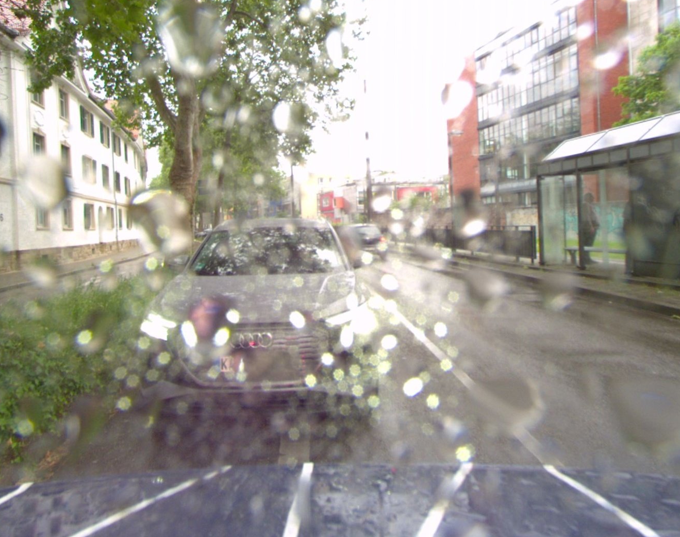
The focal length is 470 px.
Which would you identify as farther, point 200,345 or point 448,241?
point 448,241

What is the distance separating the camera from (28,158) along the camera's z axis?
65.0ft

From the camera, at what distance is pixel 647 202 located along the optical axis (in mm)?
9058

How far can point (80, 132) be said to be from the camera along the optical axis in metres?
26.5

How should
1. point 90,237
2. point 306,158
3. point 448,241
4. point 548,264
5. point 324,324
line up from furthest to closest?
point 90,237
point 306,158
point 448,241
point 548,264
point 324,324

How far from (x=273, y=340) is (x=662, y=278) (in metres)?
8.43

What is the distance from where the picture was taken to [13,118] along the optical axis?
1858cm

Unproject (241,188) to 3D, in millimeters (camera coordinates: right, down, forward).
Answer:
(-10055, -7993, 46000)

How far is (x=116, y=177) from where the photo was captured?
34.8 m

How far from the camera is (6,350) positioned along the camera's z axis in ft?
11.5

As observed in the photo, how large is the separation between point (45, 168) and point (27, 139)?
1.91 m

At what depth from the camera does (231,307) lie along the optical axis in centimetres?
363

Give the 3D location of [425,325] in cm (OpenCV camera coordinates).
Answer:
(131, 89, 769)

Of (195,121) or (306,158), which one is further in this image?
(306,158)

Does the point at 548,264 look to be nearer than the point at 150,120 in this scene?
Yes

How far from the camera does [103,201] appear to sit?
30.6 m

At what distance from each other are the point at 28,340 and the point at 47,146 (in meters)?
19.8

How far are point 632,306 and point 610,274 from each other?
2.10m

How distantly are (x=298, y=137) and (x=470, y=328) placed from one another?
42.3 ft

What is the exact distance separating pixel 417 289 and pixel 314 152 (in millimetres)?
12385

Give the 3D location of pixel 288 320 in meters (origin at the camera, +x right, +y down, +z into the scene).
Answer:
(-0.38, 0.37, 3.40)

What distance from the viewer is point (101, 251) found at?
98.4 feet

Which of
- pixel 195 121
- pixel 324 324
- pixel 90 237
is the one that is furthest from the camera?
pixel 90 237
